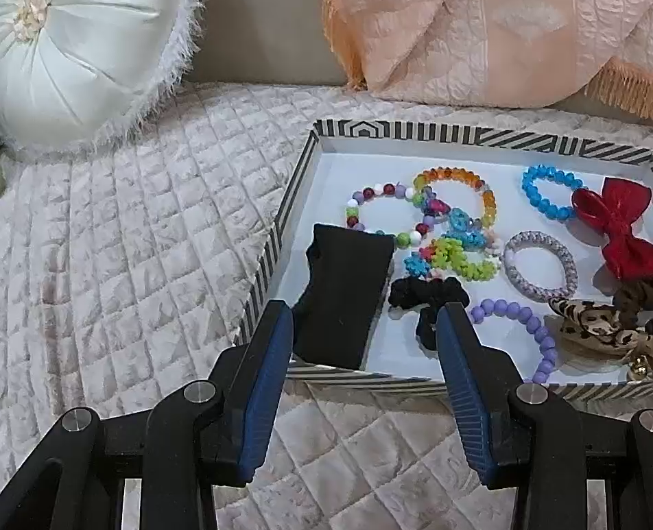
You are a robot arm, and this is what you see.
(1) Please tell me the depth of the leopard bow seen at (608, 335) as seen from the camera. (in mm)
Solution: 223 mm
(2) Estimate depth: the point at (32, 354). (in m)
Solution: 0.280 m
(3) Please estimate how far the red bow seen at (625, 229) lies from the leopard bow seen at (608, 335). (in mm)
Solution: 96 mm
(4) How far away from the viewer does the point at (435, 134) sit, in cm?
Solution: 34.5 cm
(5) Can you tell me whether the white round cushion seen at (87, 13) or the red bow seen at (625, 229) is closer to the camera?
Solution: The red bow
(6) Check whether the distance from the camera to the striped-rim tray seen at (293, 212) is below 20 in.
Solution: Yep
